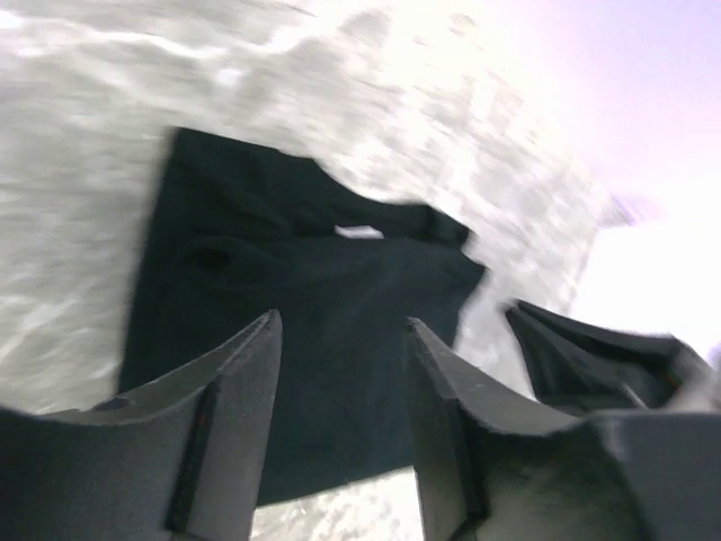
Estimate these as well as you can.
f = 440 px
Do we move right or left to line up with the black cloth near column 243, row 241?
My answer: left.
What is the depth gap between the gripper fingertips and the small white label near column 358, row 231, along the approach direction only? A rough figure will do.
That'd be 0.16 m.
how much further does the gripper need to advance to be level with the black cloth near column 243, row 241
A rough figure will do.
Approximately 0.11 m.
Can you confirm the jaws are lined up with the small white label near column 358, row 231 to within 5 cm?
no
